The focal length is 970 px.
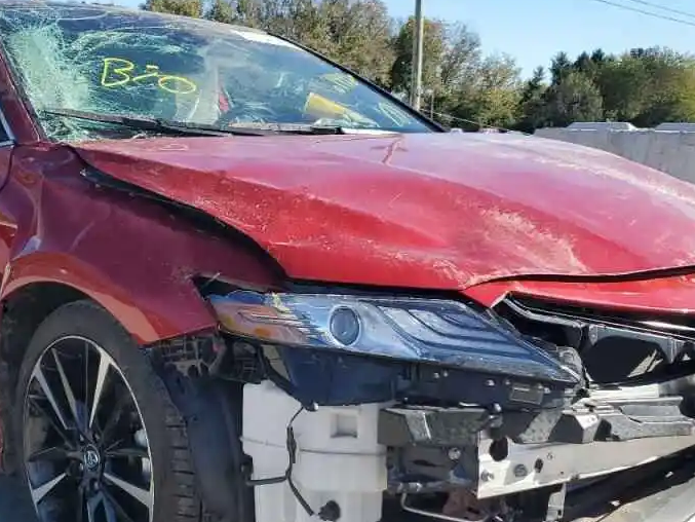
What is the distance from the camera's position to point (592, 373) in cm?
234

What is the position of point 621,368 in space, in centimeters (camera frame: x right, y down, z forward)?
(65, 26, 238)

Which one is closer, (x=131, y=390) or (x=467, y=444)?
(x=467, y=444)

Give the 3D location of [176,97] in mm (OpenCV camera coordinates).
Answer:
(-611, -584, 3420)

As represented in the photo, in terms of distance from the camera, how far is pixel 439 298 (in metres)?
2.21

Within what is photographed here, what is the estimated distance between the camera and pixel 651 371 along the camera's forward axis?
94.9 inches

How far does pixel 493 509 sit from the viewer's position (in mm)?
2211

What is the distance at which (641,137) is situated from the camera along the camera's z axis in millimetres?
11069

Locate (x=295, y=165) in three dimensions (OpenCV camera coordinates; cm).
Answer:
(-15, -26, 269)

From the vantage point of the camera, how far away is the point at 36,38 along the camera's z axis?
3.38 metres

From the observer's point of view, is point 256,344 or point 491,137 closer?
point 256,344

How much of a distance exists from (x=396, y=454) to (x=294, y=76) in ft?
7.19

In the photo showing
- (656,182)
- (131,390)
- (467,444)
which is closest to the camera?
(467,444)

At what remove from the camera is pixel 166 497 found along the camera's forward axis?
241 cm

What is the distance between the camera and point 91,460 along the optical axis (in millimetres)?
2707

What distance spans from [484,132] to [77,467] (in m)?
2.21

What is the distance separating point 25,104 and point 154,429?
124 cm

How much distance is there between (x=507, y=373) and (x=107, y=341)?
41.9 inches

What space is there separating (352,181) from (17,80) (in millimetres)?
1275

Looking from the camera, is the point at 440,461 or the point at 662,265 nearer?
the point at 440,461

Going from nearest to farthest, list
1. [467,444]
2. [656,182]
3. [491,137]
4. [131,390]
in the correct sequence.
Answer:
[467,444]
[131,390]
[656,182]
[491,137]

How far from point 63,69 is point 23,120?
0.38 m

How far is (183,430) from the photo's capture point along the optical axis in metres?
2.36
